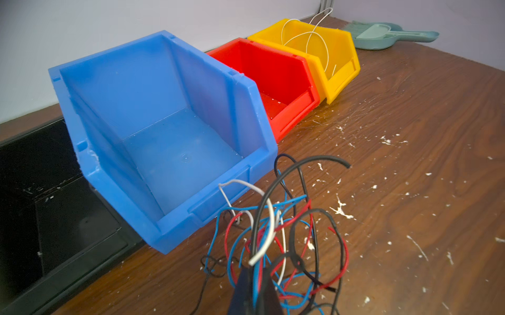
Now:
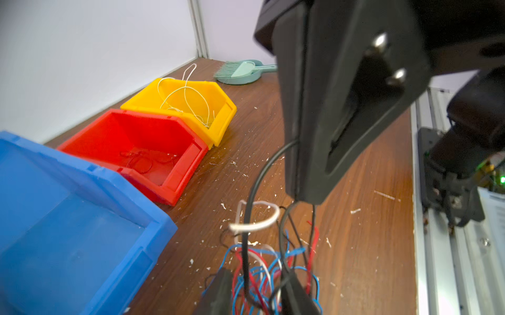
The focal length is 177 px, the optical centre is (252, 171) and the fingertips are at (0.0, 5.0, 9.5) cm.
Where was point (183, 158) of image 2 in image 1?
[293, 104]
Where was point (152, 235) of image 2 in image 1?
[259, 159]
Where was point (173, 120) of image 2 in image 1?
[298, 60]
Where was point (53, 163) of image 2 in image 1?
[195, 65]
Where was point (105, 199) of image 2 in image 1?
[221, 115]
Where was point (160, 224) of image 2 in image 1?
[269, 152]
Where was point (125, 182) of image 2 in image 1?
[258, 95]
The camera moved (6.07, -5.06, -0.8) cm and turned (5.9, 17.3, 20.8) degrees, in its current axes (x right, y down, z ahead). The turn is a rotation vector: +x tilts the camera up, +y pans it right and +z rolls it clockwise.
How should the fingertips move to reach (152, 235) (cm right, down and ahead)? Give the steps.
In image 1: (259, 159)
Lens distortion: small
Without the rotation = (259, 159) rotated by (-5.9, -17.3, -20.8) degrees = (204, 185)
Shift in x = 204 - 152 = 52 px
Pixels from centre = 204 - 252 = -48 px
Depth = (focal length * move right - pixels from centre * move ahead) / shift = (177 * 6.07 - (-48) * (-0.8)) / 52 = (1074.39 - 38.4) / 52 = 1035.99 / 52 = 19.9 cm
Right of the camera ≈ -11.4 cm
Down from the camera ≈ 6.7 cm
From the fingertips = (right, down, depth) - fingertips = (-11.4, 6.7, 19.9) - (0.0, 5.0, 9.5) = (-11.4, 1.7, 10.4) cm
Between the fingers? no
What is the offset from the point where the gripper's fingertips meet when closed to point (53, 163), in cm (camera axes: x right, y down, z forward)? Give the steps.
In image 1: (195, 65)
Lens distortion: small, but non-square pixels can throw off triangulation
Depth ≈ 20.7 cm
Right of the camera = (x - centre x) * depth / focal length = (53 - 252) * 20.7 / 177 = -23.3 cm
Down from the camera = (y - centre y) * depth / focal length = (163 - 171) * 20.7 / 177 = -0.9 cm
From the fingertips = (right, down, depth) - fingertips = (-23.3, -0.9, 20.7) - (0.0, 5.0, 9.5) = (-23.3, -5.9, 11.2) cm
Between the fingers? no
